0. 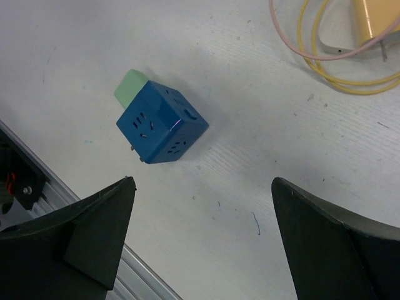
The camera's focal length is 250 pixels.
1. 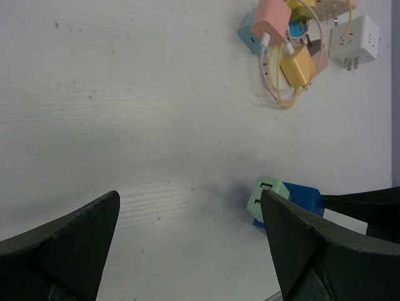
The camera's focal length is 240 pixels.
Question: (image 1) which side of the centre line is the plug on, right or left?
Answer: Right.

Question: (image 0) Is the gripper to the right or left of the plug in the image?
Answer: Right.

